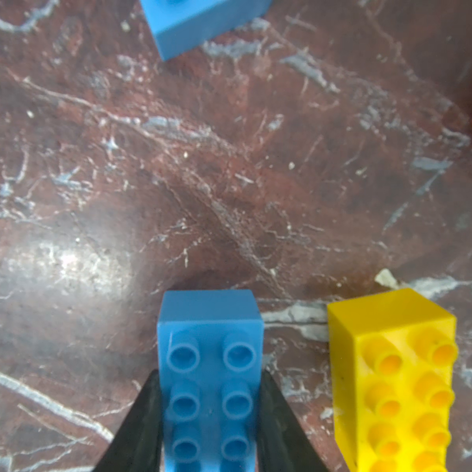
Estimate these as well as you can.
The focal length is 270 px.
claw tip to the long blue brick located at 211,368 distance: 19 millimetres
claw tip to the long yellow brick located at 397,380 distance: 61 millimetres
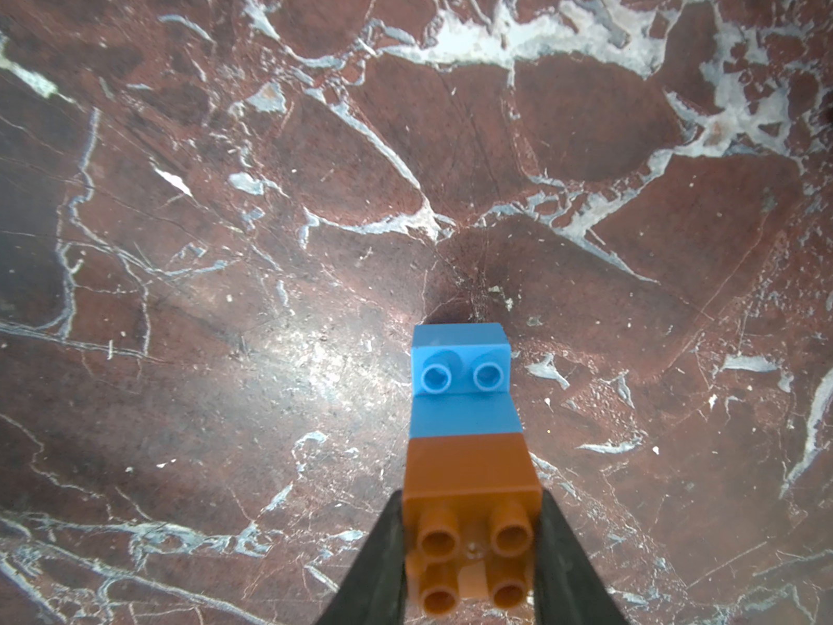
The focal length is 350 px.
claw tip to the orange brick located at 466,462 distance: 19 millimetres
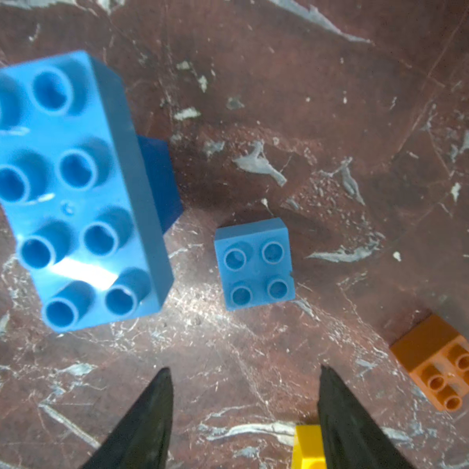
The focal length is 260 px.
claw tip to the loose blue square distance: 43 millimetres
